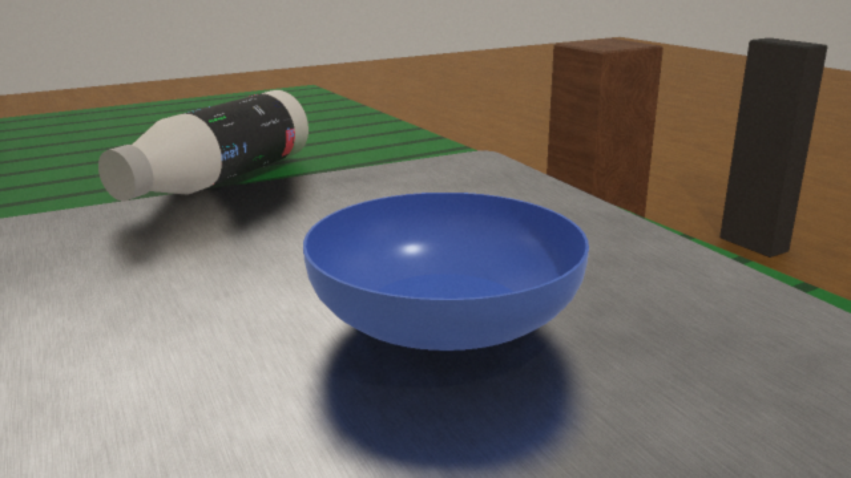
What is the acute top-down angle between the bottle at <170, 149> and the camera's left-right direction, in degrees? ~60°
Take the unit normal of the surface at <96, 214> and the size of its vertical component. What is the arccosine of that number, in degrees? ~0°
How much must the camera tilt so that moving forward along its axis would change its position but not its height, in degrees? ~22°
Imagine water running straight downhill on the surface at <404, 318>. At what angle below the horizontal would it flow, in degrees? ~82°
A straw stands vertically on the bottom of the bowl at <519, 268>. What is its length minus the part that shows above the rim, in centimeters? ~3 cm
